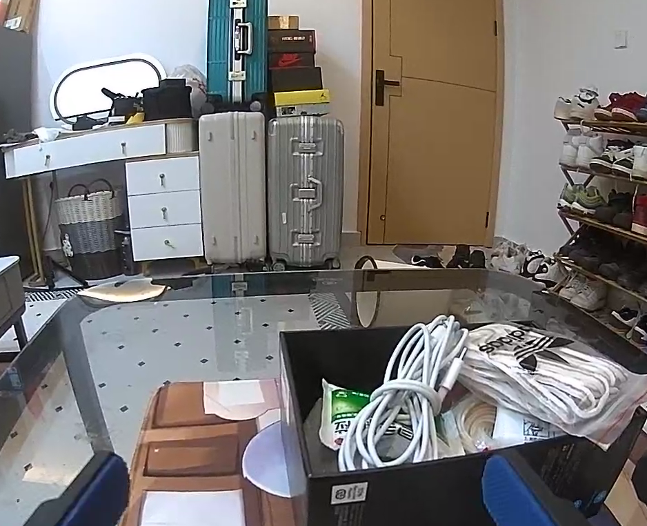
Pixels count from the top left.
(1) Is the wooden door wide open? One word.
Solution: No
(2) Depth ordering question: the green-and-white packet seen at (337, 417) in front of the black box seen at (420, 514) relative to the camera? Write 1 for yes and 0 for no.
Solution: 0
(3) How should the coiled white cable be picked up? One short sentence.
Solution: Grip it around the wrapped middle of the bundle and lift slowly so it doesn't snag or unravel.
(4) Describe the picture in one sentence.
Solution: A glass table holds an open black box of white cables and packets, in a room with suitcases, a white dressing table, a wooden door and a rack of shoes.
